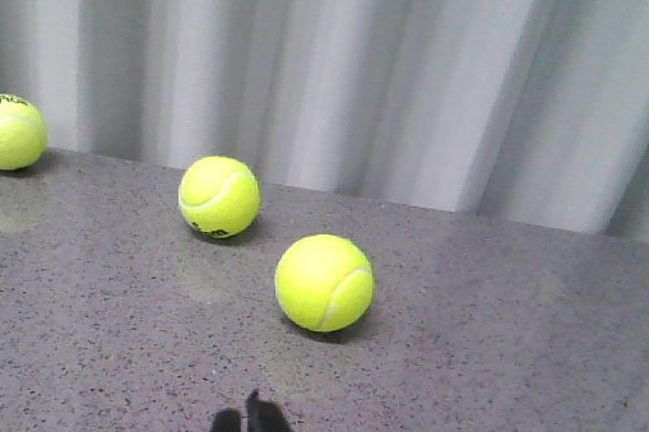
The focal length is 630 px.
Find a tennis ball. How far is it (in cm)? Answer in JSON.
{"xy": [7, 130], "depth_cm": 54.0}
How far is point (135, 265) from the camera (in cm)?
47.7
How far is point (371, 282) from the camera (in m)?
0.42
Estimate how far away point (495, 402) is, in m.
0.40
